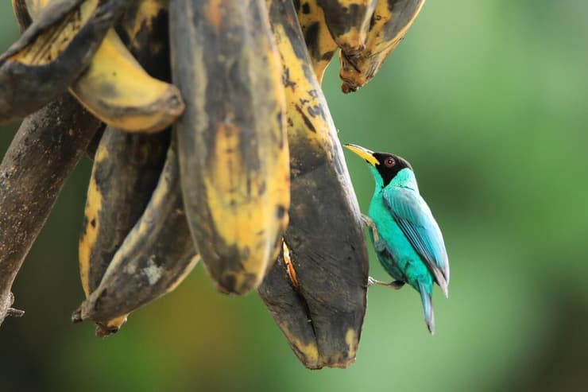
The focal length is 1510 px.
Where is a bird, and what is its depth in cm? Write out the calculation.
Pixel: (404, 230)
Edges: (367, 149), (434, 331)
Apparent span = √((434 − 367)² + (331 − 149)²) = 194 px
Real span ≈ 12.5 cm
Depth = focal length × real span ÷ apparent span = 1510 × 12.5 ÷ 194 = 97.3 cm
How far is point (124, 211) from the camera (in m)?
0.55
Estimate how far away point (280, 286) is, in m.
0.58
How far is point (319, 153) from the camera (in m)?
0.56
